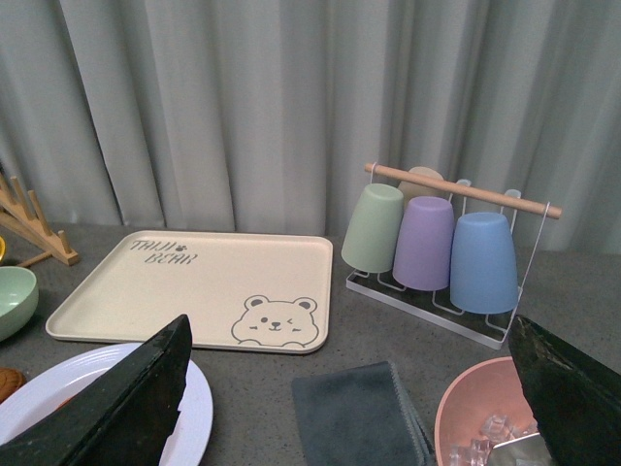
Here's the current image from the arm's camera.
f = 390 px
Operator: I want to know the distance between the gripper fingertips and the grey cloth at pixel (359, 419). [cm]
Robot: 33.8 cm
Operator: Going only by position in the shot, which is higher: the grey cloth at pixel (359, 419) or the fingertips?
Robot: the fingertips
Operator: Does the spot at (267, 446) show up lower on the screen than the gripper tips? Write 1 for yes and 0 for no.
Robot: 1
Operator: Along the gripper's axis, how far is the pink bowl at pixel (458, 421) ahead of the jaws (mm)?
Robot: 135 mm
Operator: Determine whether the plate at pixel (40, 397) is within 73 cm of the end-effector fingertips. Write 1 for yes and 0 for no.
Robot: 1
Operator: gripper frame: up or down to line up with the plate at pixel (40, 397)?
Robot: down
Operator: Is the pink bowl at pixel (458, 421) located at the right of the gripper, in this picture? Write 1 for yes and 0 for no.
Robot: 1
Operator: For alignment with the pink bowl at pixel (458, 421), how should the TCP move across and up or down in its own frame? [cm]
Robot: 12.1 cm right, then 23.8 cm down
